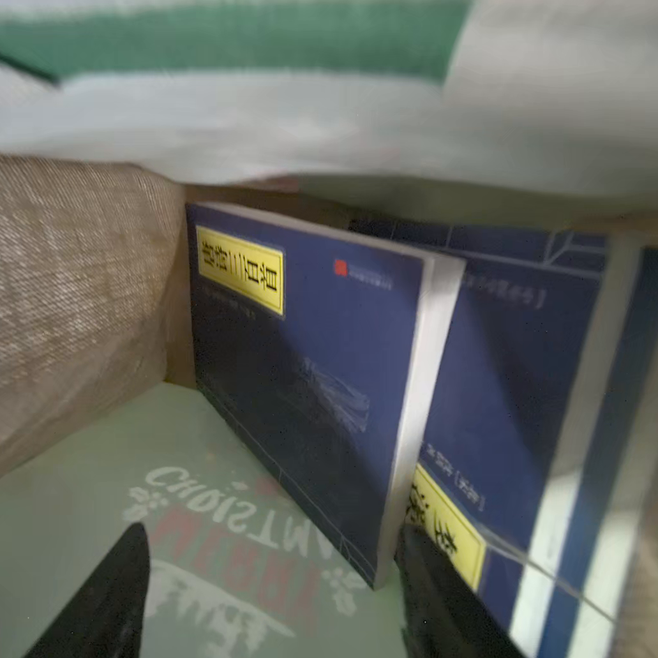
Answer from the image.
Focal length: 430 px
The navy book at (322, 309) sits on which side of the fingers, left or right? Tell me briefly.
From the hand's current position, the navy book at (322, 309) is to the right.
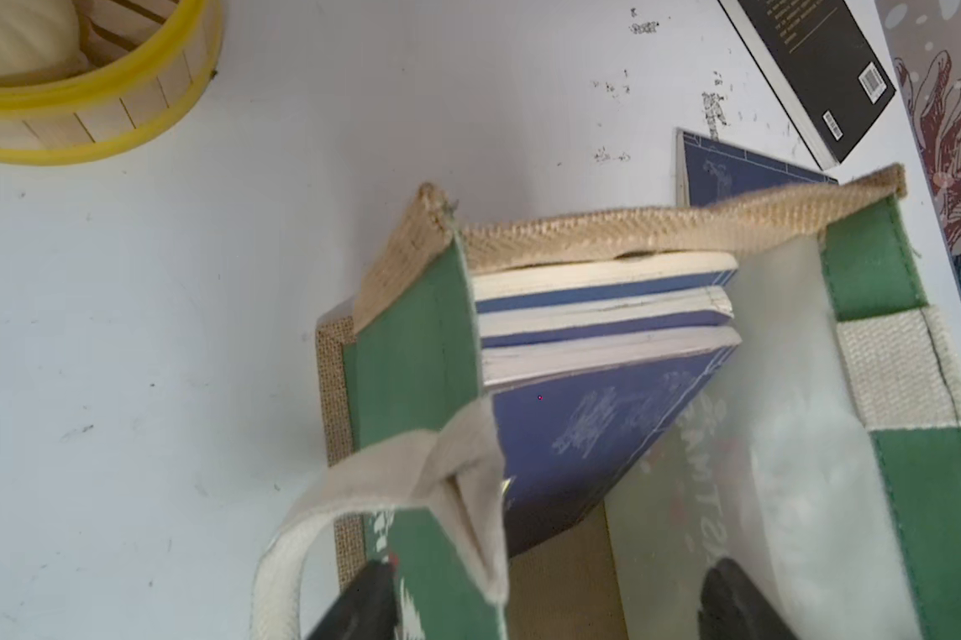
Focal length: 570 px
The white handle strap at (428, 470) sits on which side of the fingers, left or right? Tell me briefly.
From the hand's current position, the white handle strap at (428, 470) is to the left.
